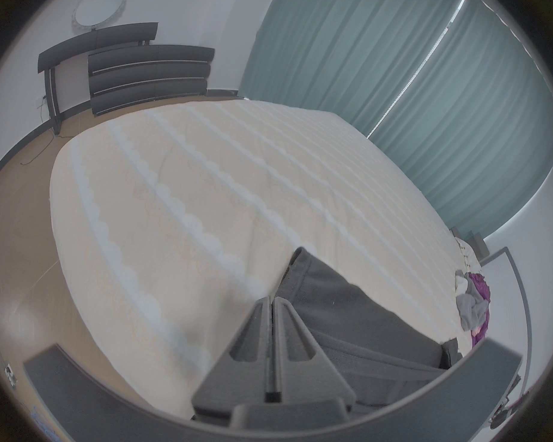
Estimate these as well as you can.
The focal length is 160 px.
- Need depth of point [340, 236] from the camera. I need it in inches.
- Approximately 8.7 inches
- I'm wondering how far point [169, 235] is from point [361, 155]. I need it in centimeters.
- Approximately 68.3 centimeters
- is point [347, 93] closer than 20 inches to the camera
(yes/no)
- No
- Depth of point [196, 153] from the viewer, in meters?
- Approximately 0.201 meters
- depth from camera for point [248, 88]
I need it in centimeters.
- Approximately 157.7 centimeters
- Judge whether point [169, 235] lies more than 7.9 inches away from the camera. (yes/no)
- No
